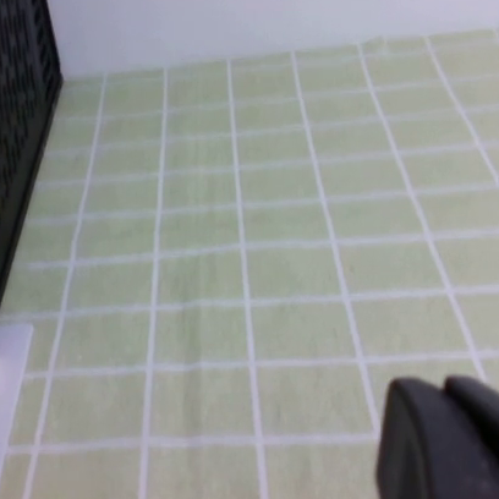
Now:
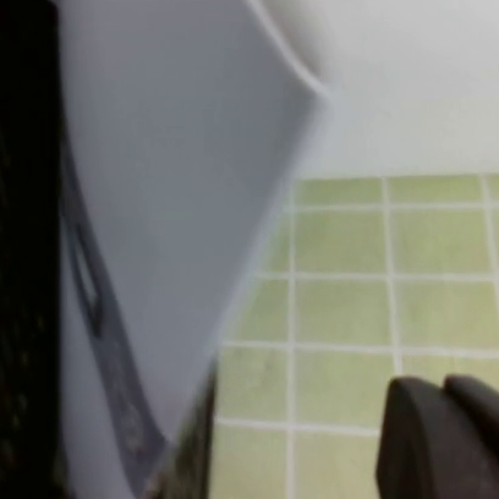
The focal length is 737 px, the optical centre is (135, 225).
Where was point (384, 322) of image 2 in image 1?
[160, 131]
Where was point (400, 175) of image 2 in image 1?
[179, 65]
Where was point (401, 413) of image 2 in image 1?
on the gripper
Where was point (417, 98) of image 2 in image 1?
out of view
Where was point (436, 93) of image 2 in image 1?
out of view
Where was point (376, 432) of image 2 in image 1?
[147, 179]
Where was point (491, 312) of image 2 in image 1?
[229, 119]
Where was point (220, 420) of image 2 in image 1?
[42, 183]
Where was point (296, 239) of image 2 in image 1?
[106, 102]
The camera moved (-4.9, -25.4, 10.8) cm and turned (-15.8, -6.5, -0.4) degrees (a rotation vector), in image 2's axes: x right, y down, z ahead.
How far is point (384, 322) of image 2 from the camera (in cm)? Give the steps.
Match in image 1: (160, 131)
Lens distortion: small
Without the rotation = (160, 131) rotated by (15.8, 6.5, 0.4) degrees = (252, -91)
Parallax in y = -91 - 322 = -413 px
Pixels from centre = -91 - 225 = -316 px
Depth = (focal length * move down - pixels from centre * move ahead) / parallax = (737 * (-25.4) - (-316) * 10.8) / (-413) = (-18719.8 - (-3412.8)) / (-413) = -15307 / (-413) = 37.1 cm
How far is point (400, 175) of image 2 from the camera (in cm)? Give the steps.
Match in image 1: (179, 65)
Lens distortion: small
Without the rotation = (179, 65) rotated by (15.8, 6.5, 0.4) degrees = (276, -171)
Parallax in y = -171 - 175 = -346 px
Pixels from centre = -171 - 225 = -396 px
Depth = (focal length * move down - pixels from centre * move ahead) / parallax = (737 * (-25.4) - (-396) * 10.8) / (-346) = (-18719.8 - (-4276.8)) / (-346) = -14443 / (-346) = 41.7 cm
